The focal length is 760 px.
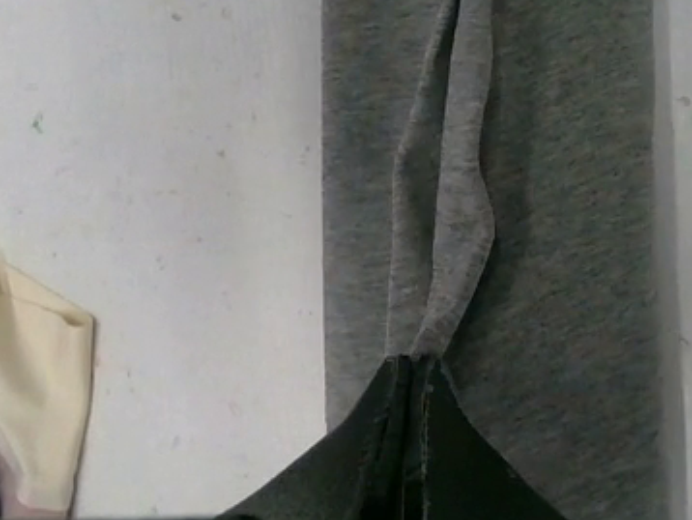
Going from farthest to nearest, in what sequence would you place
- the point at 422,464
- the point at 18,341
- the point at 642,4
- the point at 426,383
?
1. the point at 18,341
2. the point at 642,4
3. the point at 426,383
4. the point at 422,464

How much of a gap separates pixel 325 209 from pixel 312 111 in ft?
0.095

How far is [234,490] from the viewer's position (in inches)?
10.34

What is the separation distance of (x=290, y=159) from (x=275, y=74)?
2.5 cm

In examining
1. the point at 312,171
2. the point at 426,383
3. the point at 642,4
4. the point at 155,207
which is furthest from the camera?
the point at 155,207

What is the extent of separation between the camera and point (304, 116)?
223mm

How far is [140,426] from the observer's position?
279mm

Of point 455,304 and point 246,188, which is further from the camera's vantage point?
point 246,188

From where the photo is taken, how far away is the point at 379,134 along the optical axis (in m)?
0.205

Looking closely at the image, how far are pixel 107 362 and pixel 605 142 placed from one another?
191 millimetres

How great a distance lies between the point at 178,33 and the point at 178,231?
62 millimetres

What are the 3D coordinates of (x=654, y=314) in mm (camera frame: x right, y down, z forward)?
(77, 14, 180)

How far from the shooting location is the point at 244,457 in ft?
0.846

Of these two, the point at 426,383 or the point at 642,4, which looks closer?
the point at 426,383

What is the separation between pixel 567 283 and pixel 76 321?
0.587 feet

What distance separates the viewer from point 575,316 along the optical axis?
18.7 cm

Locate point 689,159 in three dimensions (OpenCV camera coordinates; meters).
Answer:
(0.082, -0.024, 0.171)

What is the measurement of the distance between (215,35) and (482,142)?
0.305 feet

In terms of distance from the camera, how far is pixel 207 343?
0.843 ft

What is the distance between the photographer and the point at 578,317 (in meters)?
0.187

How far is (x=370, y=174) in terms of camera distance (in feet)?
0.686

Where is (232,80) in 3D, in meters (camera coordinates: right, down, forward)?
(-0.033, -0.054, 0.234)
